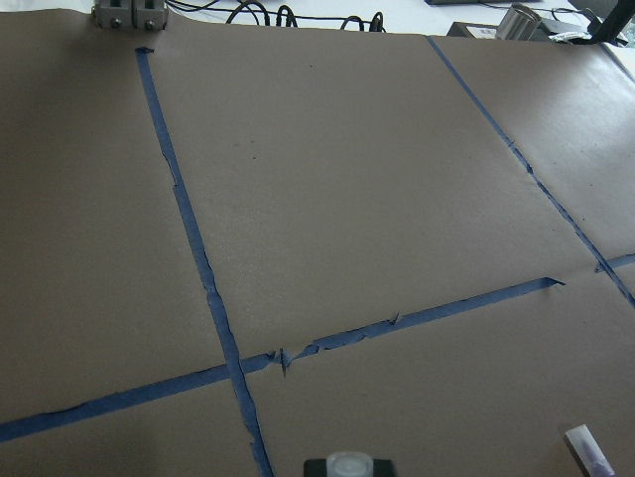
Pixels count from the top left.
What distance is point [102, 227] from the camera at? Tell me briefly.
Approximately 339 mm.
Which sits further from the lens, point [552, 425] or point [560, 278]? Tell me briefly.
Point [560, 278].
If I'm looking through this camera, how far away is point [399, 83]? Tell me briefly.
Roughly 569 mm from the viewpoint.
